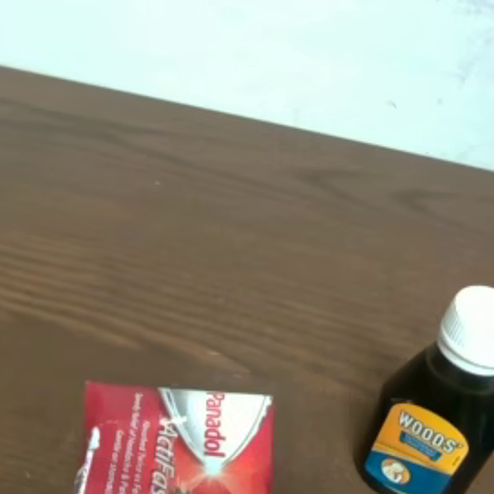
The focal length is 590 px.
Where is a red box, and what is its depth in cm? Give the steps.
Position in the image: (172, 487)
Edge pixels: (80, 470), (270, 484)
Span in the image = sqrt((270 - 80)**2 + (484 - 470)**2) = 191 px
True span ~ 7.6 cm
Distance from the camera = focal length * true span / span in the image = 590 * 7.6 / 191 = 23.5 cm
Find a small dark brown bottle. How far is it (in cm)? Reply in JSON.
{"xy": [433, 438], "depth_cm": 24.4}
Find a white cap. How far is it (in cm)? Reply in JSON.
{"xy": [485, 328], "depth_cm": 21.4}
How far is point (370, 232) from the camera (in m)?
0.46
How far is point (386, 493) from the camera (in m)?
0.28
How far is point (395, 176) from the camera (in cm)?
54.4
